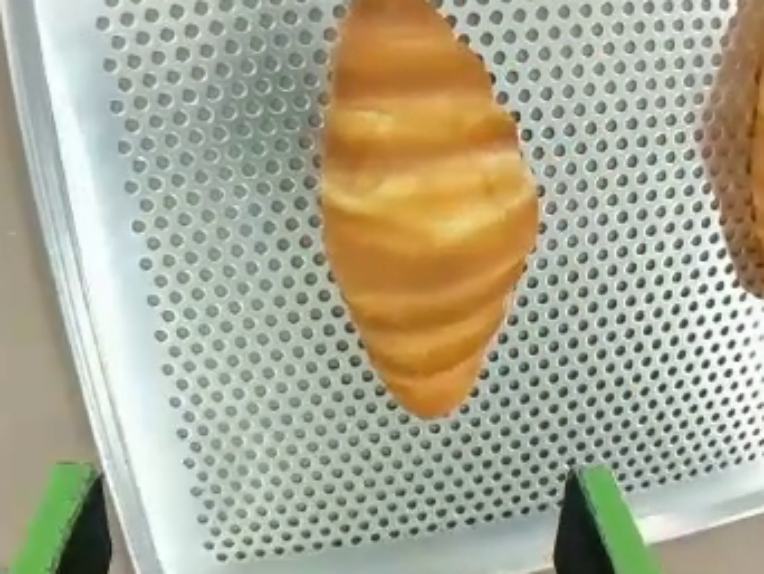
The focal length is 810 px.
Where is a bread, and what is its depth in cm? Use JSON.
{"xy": [430, 190], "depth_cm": 23.1}
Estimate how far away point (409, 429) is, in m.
0.309
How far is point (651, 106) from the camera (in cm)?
27.6
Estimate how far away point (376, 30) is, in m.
0.233
